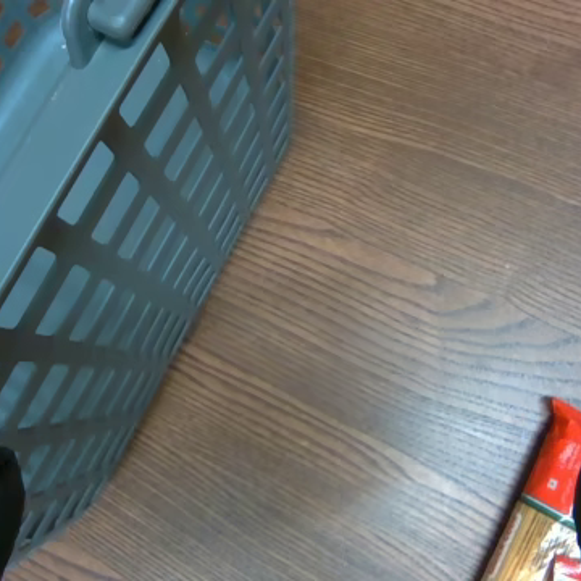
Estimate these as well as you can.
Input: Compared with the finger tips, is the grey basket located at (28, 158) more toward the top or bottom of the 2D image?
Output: The grey basket located at (28, 158) is nearer the top of the 2D image than the finger tips.
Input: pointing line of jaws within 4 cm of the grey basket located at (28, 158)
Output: no
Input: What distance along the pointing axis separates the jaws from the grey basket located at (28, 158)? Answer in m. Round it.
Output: Looking down the gripper's axis, the fingertips are behind the grey basket located at (28, 158) by 0.07 m.
